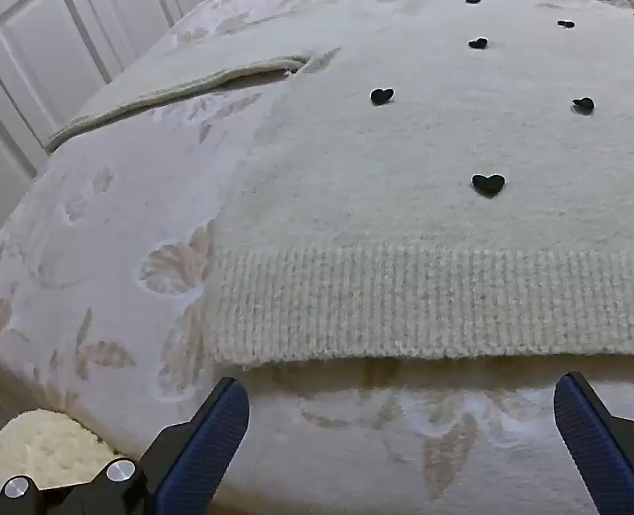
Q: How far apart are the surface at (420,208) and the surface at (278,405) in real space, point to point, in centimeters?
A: 13.7 centimeters
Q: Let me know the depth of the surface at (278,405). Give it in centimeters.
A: 20.9 centimeters
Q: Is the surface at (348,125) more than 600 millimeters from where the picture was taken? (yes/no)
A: no
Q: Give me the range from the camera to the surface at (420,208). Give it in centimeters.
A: 24.0 centimeters
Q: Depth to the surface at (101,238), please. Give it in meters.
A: 0.330 meters
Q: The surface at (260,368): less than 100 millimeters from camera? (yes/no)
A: no
